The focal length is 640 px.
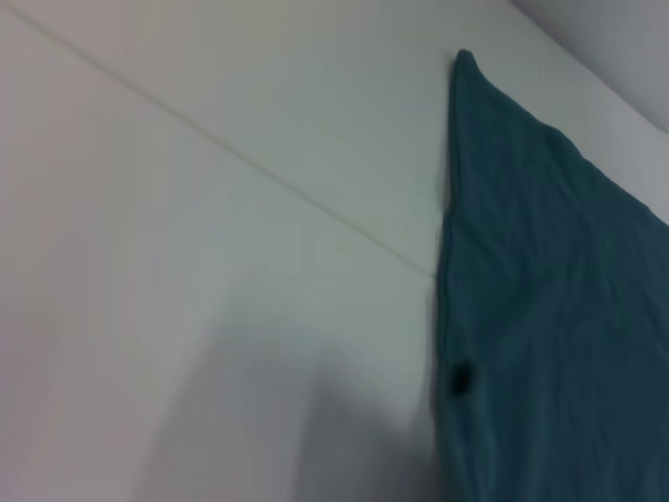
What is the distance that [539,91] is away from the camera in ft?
2.240

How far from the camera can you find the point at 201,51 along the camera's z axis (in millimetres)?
363

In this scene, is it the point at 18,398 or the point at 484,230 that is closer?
the point at 18,398

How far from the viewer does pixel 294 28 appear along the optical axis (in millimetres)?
443

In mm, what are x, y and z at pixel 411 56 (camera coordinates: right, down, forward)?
(70, -166, 536)

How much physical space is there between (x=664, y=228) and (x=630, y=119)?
0.245 metres

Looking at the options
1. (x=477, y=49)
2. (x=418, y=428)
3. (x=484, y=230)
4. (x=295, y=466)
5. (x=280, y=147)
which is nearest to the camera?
(x=295, y=466)

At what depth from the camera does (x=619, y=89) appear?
34.24 inches

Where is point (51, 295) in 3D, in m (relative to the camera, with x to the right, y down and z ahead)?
(-0.098, 0.014, 0.228)

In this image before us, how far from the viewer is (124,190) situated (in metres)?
0.274

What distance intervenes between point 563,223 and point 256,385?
35.7 cm

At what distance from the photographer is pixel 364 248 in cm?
35.2

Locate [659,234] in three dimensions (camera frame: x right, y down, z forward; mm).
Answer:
(328, -20, 637)

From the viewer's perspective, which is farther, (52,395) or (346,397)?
(346,397)

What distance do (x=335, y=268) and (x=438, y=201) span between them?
13.1 cm

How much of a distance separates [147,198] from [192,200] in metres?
0.022

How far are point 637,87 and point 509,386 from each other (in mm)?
670

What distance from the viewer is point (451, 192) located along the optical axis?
447mm

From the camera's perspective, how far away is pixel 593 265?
1.679 ft

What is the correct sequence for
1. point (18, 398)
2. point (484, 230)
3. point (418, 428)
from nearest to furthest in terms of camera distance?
point (18, 398), point (418, 428), point (484, 230)

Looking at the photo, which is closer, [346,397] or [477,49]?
[346,397]

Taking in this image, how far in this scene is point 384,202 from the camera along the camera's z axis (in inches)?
15.38

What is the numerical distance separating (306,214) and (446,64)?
0.303m
